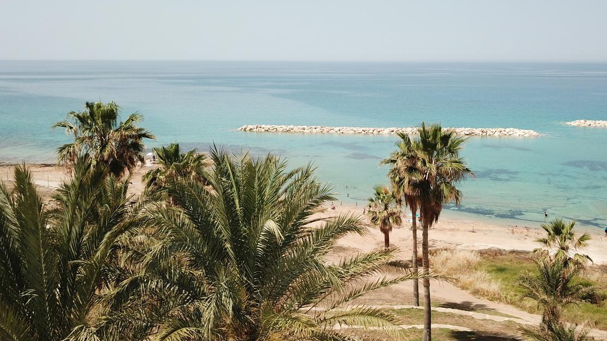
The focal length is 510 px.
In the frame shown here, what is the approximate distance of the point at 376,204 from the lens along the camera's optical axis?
3072cm

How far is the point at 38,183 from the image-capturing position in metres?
45.0

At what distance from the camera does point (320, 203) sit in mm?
10180

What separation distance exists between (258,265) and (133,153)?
492 inches

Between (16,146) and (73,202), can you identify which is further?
(16,146)

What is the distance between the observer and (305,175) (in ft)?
34.8

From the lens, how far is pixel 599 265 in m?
30.7

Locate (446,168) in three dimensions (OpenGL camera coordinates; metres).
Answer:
(4.73, 0.07, -17.03)

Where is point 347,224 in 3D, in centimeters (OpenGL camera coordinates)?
(85, -105, -997)

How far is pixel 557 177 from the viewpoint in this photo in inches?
2310

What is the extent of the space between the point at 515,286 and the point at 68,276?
23.1 meters

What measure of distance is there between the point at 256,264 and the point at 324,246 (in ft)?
4.42

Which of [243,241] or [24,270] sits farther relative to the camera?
[243,241]

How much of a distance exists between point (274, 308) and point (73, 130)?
13920 millimetres

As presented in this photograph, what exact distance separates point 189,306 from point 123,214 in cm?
243

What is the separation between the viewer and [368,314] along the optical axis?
29.9 ft

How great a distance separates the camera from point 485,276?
2743 centimetres

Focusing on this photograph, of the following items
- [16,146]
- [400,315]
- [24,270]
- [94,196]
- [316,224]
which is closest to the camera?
[24,270]

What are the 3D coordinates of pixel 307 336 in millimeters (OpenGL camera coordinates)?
(73, -2826, -8714)

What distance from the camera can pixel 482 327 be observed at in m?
19.2

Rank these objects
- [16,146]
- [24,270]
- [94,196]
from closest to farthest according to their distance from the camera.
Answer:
[24,270], [94,196], [16,146]

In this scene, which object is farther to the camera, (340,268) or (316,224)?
(316,224)

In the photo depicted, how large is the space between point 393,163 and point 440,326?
22.2 ft
